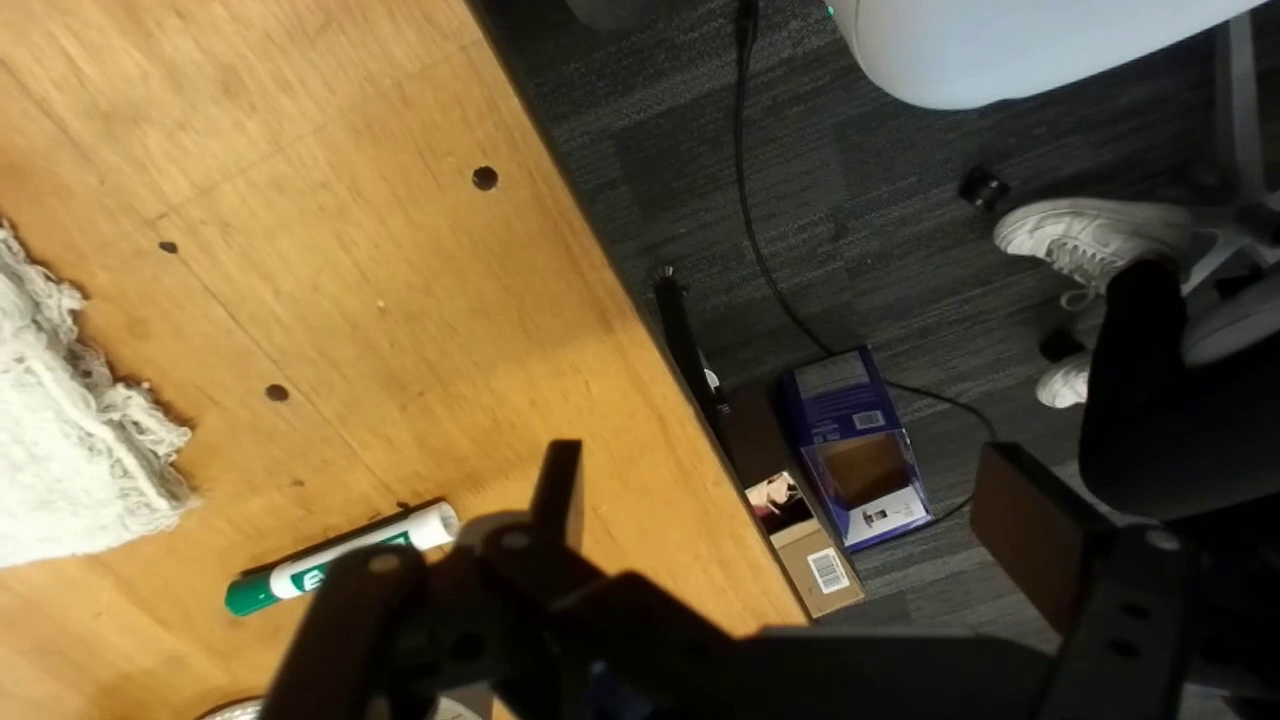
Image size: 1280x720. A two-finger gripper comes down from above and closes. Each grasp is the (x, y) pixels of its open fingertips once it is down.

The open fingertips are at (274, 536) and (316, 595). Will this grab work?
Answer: Yes

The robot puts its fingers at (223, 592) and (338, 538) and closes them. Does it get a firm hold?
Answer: Yes

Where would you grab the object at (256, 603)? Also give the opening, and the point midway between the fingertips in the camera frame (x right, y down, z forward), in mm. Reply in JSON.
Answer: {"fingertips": [[260, 546], [308, 595]], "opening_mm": 36, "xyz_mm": [-171, 99, 350]}

